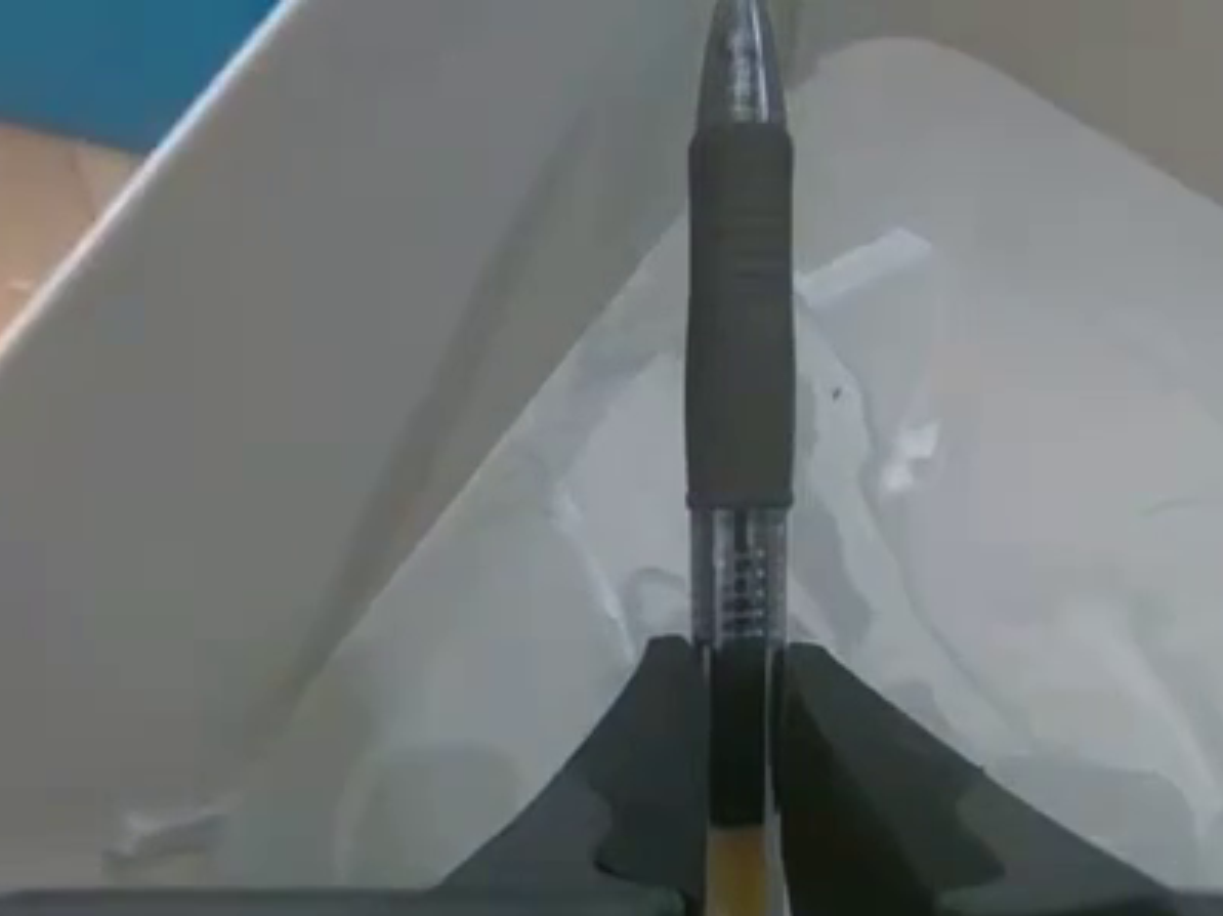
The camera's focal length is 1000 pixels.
If the black rubber grip located at [742, 152] were picked up and set down at the white bin located at [59, 634], it would have traveled across the image to the left.
the on-screen vertical direction for getting the black rubber grip located at [742, 152] to the white bin located at [59, 634] is down
